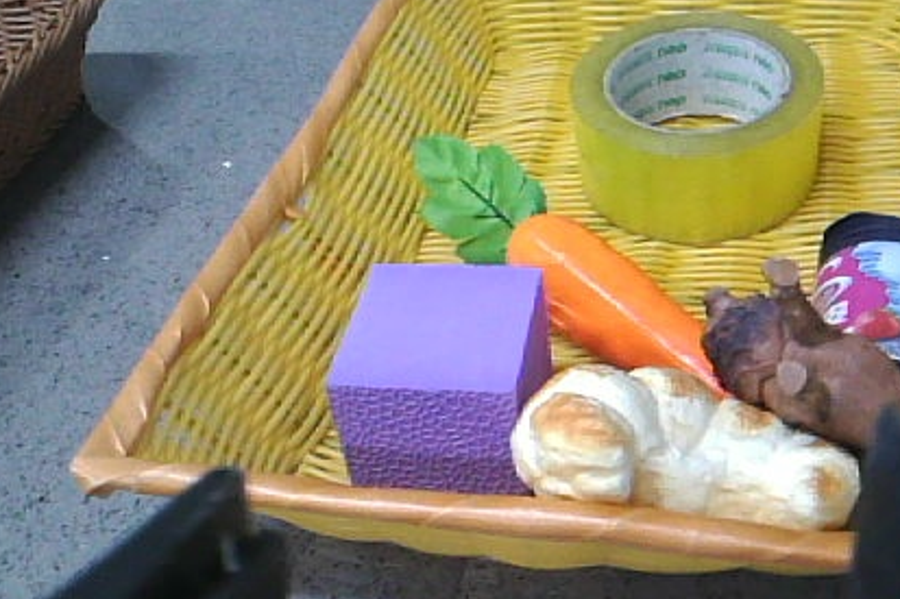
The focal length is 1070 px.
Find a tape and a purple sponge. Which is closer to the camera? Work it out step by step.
Tape: pixel (674, 179), depth ≈ 45.0 cm
Purple sponge: pixel (443, 356), depth ≈ 33.1 cm
Depths: 33.1 < 45.0
Answer: purple sponge
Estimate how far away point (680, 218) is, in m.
0.463
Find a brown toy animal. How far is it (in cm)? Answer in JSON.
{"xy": [824, 377], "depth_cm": 31.0}
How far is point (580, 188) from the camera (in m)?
0.512
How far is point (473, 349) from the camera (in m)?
0.332
